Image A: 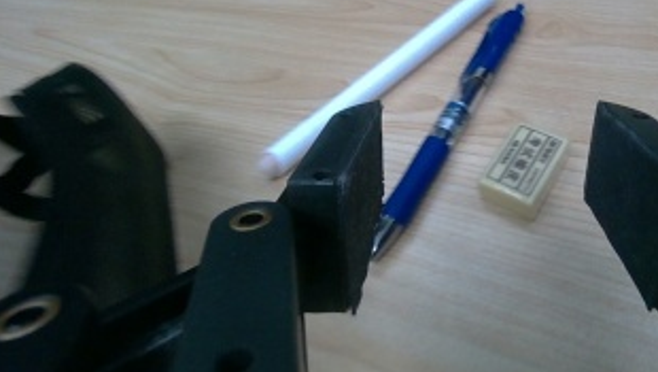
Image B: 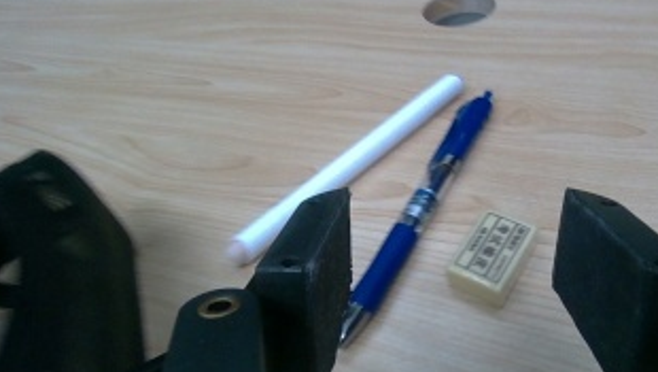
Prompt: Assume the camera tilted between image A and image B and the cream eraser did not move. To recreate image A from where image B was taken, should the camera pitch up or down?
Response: Down.

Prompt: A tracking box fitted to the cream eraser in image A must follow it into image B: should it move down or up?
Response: Down.

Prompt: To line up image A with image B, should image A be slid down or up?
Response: Down.

